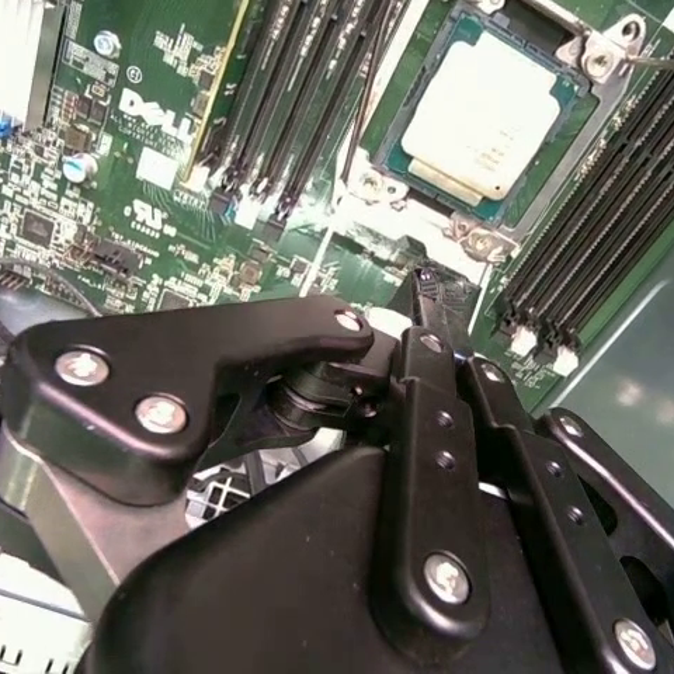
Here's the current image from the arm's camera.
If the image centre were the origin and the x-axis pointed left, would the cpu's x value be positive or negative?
negative
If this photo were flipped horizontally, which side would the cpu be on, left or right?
left
